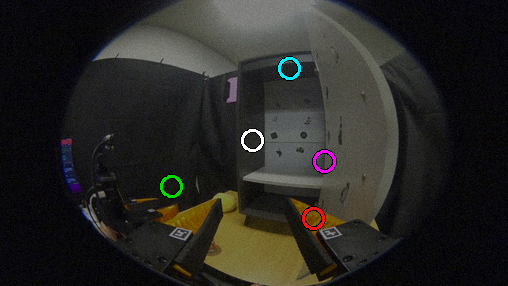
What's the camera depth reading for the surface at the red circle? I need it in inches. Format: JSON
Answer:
{"estimate_in": 3.4}
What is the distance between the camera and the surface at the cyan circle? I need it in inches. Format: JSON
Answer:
{"estimate_in": 20.9}
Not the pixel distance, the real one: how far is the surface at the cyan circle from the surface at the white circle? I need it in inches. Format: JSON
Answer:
{"estimate_in": 18.4}
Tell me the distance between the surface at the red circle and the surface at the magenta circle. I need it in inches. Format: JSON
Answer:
{"estimate_in": 27.2}
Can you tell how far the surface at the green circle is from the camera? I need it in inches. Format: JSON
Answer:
{"estimate_in": 39.1}
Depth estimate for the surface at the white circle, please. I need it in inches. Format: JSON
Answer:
{"estimate_in": 26.2}
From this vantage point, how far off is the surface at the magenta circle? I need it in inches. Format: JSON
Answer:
{"estimate_in": 26.7}
